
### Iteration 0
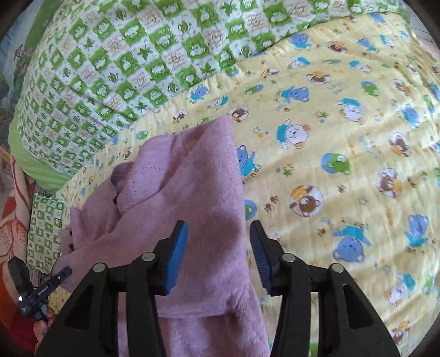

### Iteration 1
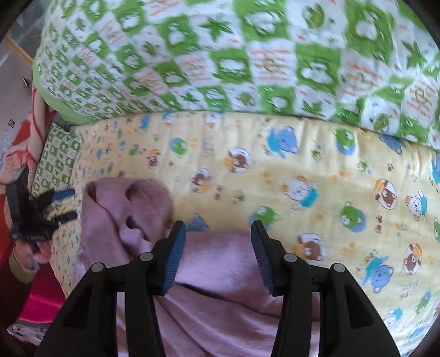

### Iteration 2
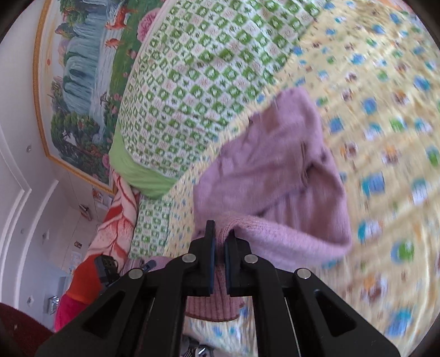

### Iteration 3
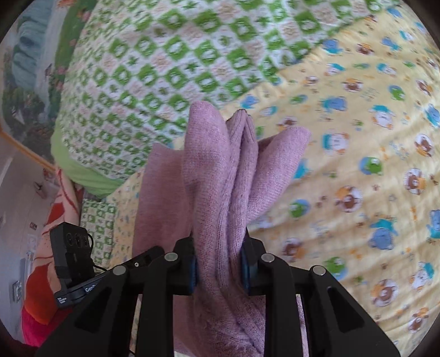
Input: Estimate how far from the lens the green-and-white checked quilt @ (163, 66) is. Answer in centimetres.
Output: Around 26.7cm
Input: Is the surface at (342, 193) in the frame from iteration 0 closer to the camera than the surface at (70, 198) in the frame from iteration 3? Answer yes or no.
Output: Yes
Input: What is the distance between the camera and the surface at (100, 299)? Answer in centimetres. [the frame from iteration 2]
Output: Around 4.6cm
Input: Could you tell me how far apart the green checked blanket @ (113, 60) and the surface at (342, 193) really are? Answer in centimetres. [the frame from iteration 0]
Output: Around 38.6cm
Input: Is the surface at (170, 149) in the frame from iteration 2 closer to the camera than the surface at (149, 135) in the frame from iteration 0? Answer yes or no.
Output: No
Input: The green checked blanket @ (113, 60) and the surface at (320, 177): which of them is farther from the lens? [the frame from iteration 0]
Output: The green checked blanket @ (113, 60)
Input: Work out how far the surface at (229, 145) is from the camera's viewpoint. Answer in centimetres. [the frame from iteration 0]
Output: Around 16.9cm
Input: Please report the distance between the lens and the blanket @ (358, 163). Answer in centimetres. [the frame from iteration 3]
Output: Around 14.6cm
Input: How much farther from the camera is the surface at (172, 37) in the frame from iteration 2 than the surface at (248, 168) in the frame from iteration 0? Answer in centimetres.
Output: 26.7cm
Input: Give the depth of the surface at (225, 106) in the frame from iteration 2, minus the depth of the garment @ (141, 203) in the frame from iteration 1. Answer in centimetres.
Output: 33.7cm
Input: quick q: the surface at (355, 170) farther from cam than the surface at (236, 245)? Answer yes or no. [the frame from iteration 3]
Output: Yes
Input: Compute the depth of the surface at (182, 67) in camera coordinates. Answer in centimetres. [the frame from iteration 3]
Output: Around 27.2cm
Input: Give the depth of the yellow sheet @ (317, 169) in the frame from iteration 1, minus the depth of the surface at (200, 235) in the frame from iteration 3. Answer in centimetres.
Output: 6.2cm
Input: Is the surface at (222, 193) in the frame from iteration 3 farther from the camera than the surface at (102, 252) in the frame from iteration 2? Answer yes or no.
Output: No
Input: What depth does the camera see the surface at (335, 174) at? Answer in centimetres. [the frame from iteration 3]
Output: Around 16.4cm
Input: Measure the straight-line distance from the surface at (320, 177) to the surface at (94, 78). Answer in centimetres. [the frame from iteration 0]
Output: Around 39.9cm
